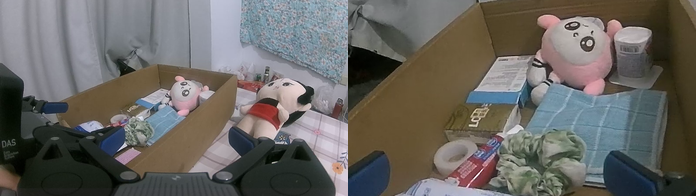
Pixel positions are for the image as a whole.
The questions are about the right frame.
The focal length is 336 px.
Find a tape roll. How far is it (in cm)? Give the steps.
Position in the image: (452, 156)
Edge pixels: (436, 168), (469, 139)
Size in the image = √((469 - 436)² + (168 - 139)²) = 44 px
Real size ≈ 4.9 cm
Depth = focal length · real size / size in the image = 336 · 4.9 / 44 = 37.4 cm
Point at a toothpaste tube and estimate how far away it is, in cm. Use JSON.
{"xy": [479, 163], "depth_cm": 33.0}
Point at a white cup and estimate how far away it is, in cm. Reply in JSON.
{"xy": [633, 52], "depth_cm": 39.1}
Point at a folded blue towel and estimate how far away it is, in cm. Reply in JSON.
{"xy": [609, 125], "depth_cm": 33.5}
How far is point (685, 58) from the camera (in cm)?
30.0
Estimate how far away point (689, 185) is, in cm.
8.2
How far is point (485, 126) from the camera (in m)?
0.374
